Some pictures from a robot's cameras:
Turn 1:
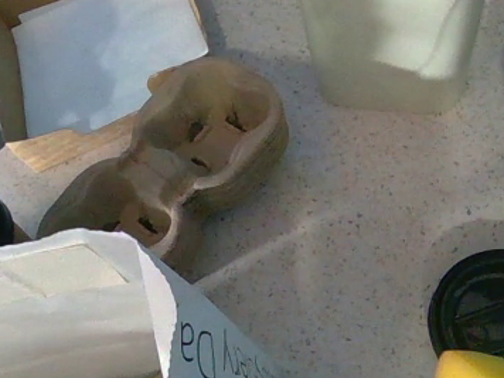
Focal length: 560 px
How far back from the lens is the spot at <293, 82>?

51.4 centimetres

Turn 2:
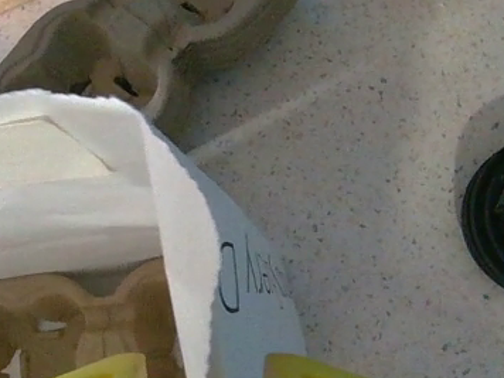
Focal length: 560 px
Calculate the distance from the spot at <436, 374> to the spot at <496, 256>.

7.6 centimetres

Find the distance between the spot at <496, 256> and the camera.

29.9 centimetres

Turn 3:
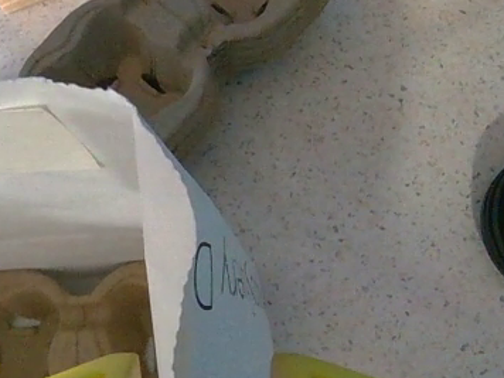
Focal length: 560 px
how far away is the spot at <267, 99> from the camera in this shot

38.5 centimetres

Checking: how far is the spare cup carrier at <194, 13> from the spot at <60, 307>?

18.0 centimetres

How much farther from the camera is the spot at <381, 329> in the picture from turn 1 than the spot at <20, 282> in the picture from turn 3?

11.2 centimetres

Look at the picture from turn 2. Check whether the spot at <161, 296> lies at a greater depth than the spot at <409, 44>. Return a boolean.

false

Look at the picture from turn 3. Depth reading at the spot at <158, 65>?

33.4 centimetres

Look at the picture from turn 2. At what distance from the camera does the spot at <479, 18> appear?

36.6 centimetres

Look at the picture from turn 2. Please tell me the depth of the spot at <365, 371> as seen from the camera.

32.7 centimetres

